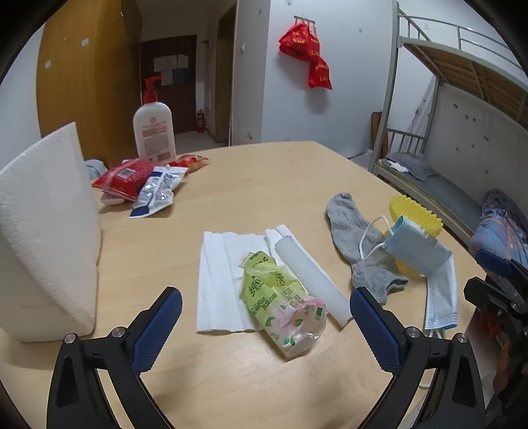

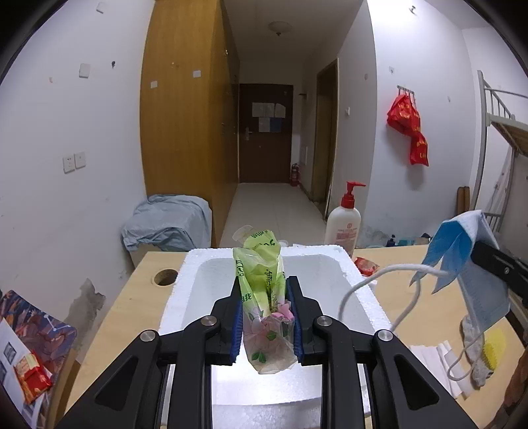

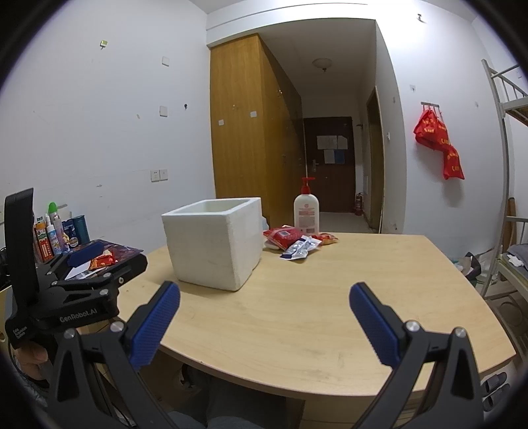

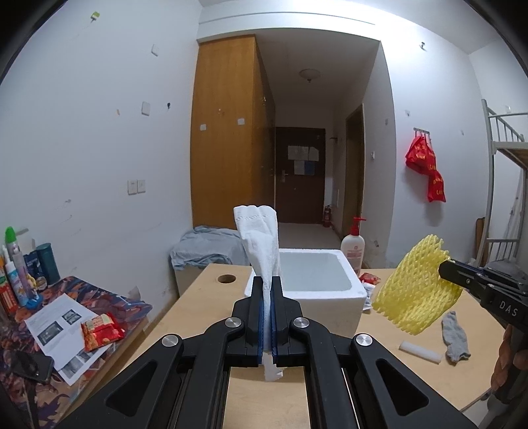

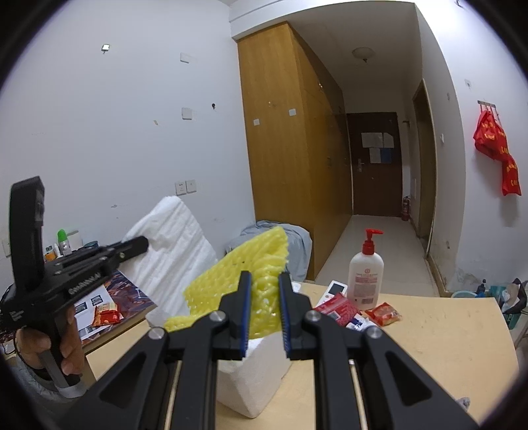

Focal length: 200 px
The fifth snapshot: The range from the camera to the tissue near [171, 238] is 23.1 centimetres.
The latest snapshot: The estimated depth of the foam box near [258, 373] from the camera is 19.7 centimetres.
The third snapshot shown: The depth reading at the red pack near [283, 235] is 57.7 centimetres.
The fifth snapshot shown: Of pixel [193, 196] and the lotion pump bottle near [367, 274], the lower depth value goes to the lotion pump bottle near [367, 274].
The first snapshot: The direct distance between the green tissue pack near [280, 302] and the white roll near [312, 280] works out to 5.6 centimetres.
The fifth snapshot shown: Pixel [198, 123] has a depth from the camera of 131.4 centimetres.
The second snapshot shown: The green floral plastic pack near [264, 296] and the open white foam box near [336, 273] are 12.0 centimetres apart.
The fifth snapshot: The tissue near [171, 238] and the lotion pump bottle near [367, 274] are 38.4 centimetres apart.
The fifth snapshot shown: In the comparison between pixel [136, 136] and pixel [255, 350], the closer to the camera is pixel [255, 350].
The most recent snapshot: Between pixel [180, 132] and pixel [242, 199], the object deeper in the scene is pixel [242, 199].
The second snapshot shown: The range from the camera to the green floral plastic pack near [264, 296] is 10.5 centimetres.
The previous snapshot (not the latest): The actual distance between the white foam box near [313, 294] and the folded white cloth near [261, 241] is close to 16.1 centimetres.
